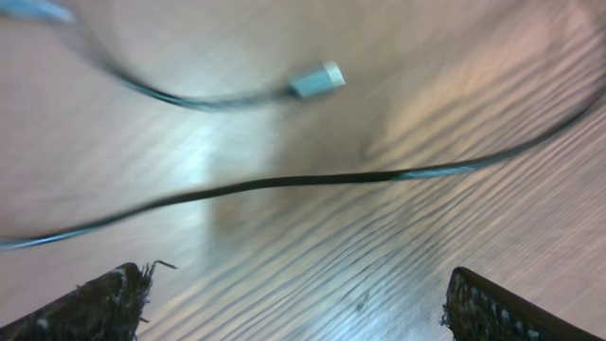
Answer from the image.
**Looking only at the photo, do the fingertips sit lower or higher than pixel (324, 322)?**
The fingertips are higher in the photo.

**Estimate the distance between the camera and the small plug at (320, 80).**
The camera sees the small plug at (320, 80) at a depth of 7.5 inches.

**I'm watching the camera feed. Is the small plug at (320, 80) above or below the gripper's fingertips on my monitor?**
In the camera image, the small plug at (320, 80) is above the gripper's fingertips.

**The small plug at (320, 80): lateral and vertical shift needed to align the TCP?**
To line the gripper up with the small plug at (320, 80), it should move 0.5 inches right and 1.6 inches up.

